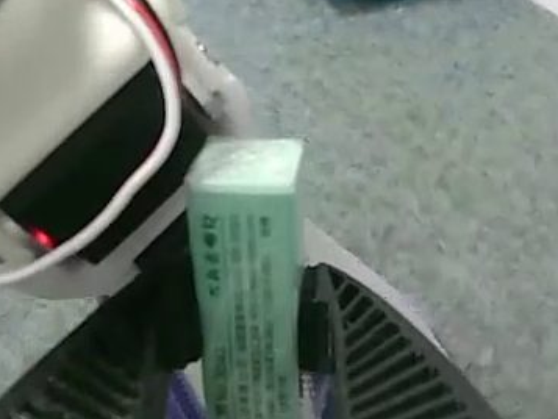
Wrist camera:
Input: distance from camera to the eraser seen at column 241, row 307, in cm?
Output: ~11.3 cm
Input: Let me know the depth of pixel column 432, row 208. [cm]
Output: ~38.1 cm
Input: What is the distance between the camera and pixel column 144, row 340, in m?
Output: ~0.102 m
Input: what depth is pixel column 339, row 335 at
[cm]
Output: ~10.5 cm
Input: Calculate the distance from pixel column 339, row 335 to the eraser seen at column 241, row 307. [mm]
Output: ~17 mm
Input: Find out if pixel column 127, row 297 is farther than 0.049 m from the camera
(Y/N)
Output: Y
